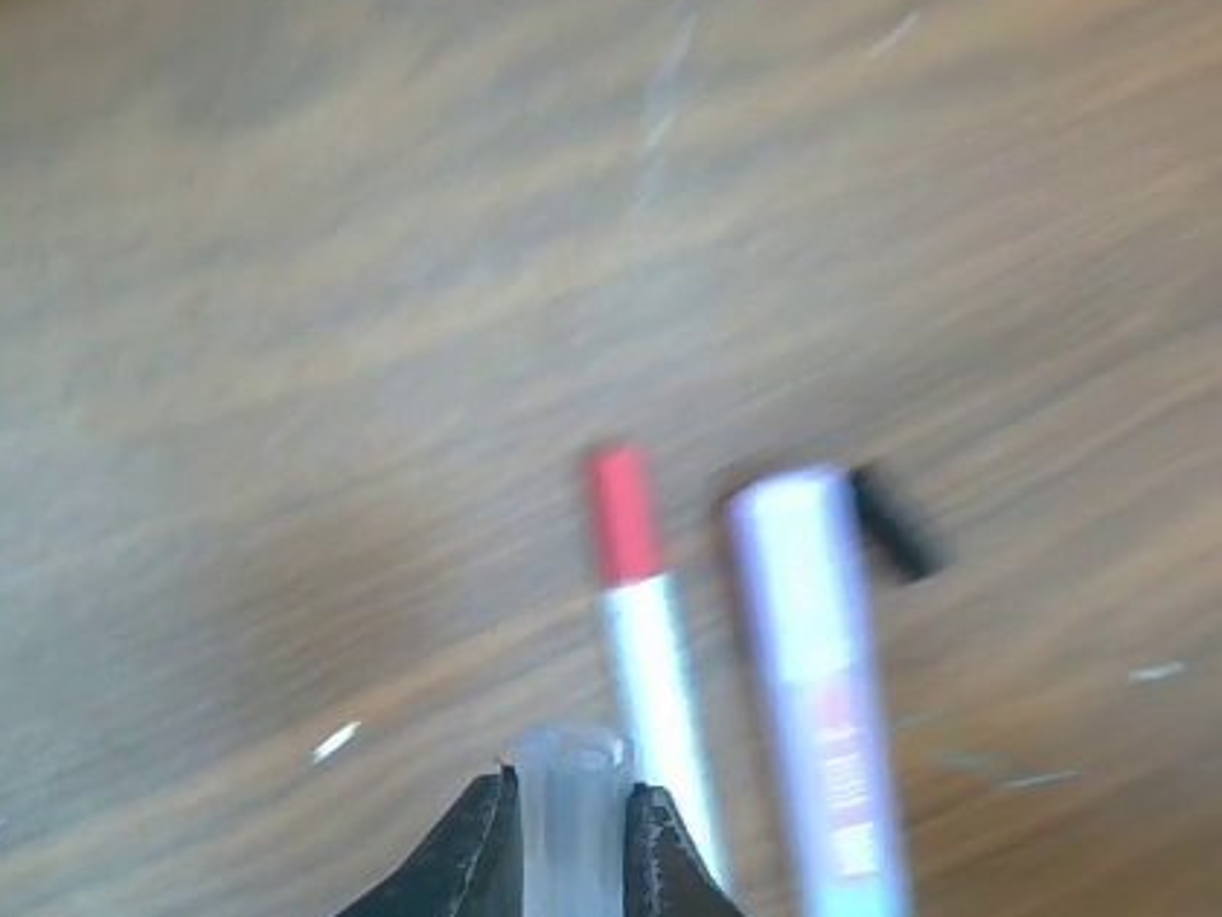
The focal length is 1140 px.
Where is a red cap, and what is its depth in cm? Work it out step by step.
Pixel: (621, 481)
Edges: (610, 449), (632, 581)
Size in pixels = sqrt((632 - 610)^2 + (581 - 449)^2) = 134 px
Real size ≈ 3.0 cm
Depth = focal length * real size / size in pixels = 1140 * 3.0 / 134 = 25.5 cm
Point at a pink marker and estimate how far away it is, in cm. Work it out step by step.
Pixel: (638, 598)
Edges: (614, 678), (685, 664)
Size in pixels = sqrt((685 - 614)^2 + (678 - 664)^2) = 72 px
Real size ≈ 1.7 cm
Depth = focal length * real size / size in pixels = 1140 * 1.7 / 72 = 26.9 cm
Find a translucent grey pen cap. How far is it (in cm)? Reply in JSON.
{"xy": [574, 769], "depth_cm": 14.3}
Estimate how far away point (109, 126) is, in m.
0.228
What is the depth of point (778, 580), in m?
0.257
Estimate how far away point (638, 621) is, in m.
0.259
